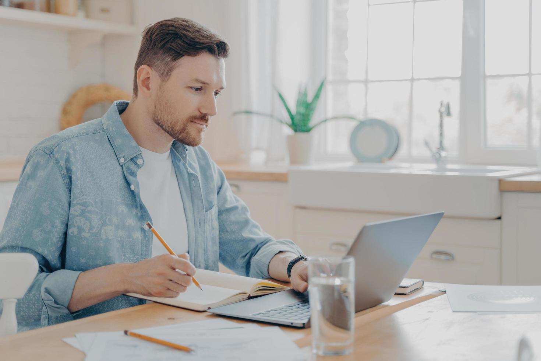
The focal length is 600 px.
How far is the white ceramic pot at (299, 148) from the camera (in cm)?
298.4
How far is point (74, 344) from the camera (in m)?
0.872
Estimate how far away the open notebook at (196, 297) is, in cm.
114.6
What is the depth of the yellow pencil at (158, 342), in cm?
83.9
